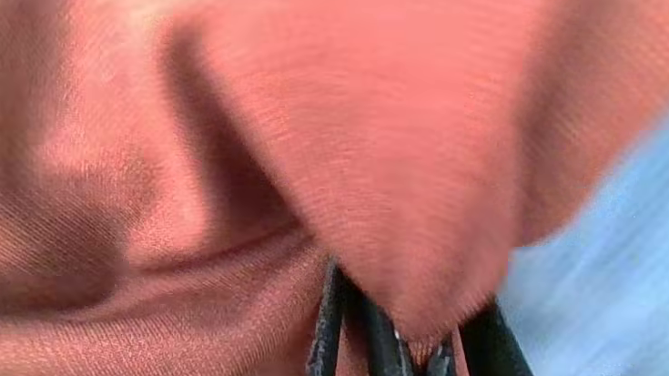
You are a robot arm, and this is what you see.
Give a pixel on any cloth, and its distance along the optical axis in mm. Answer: [37, 169], 116 mm
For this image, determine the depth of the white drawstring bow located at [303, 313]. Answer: Not found.
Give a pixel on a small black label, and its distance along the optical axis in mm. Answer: Not in this picture.
